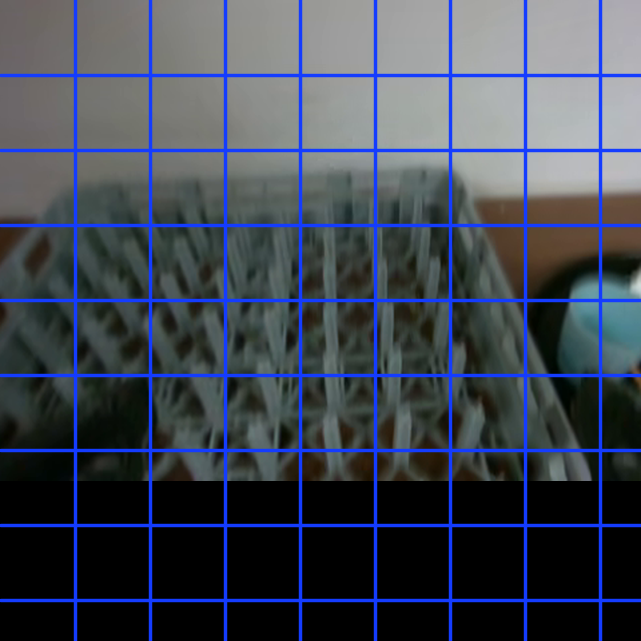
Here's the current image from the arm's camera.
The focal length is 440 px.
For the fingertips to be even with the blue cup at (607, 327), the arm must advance 10.8 in.
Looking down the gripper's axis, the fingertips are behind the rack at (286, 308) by 13.0 in.
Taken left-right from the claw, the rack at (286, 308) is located 3.6 in to the left.
